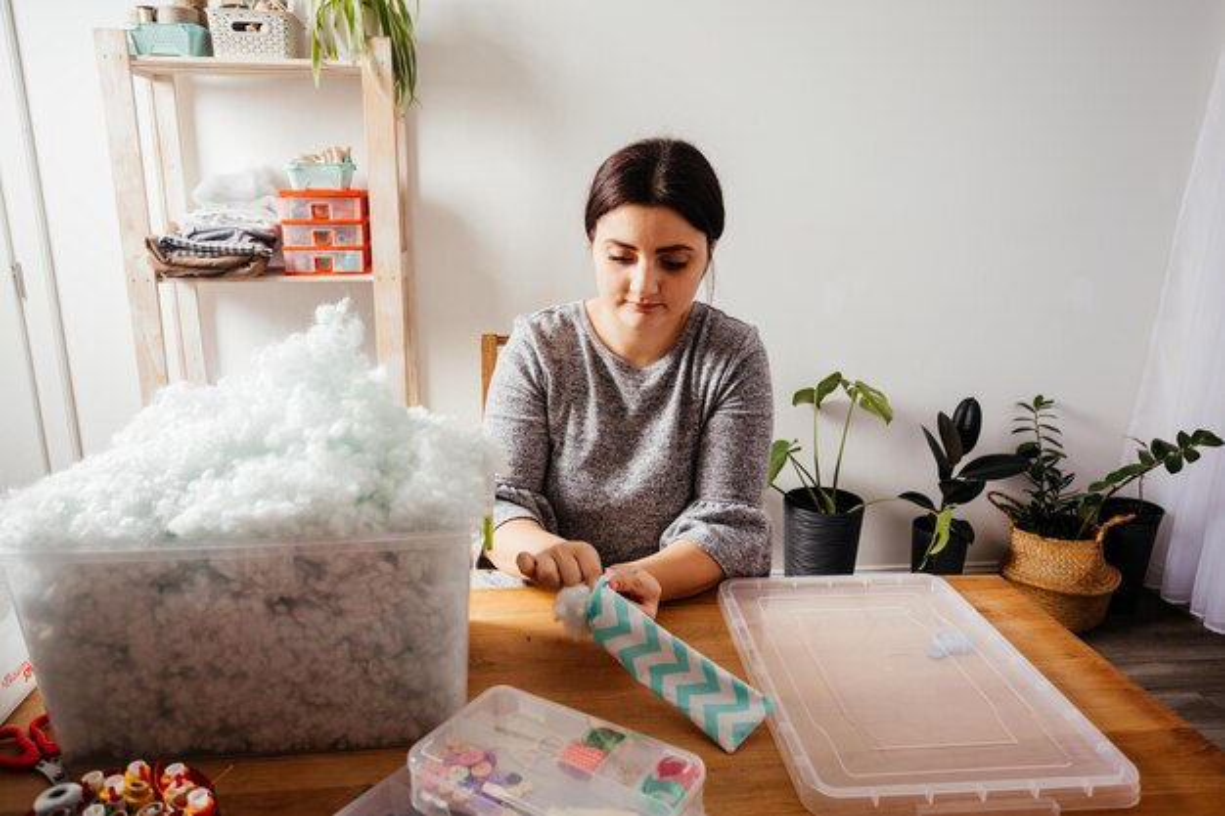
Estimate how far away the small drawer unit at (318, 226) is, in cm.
193.4
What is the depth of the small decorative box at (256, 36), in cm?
181.7
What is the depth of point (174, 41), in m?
1.794
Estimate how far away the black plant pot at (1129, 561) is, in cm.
242.8
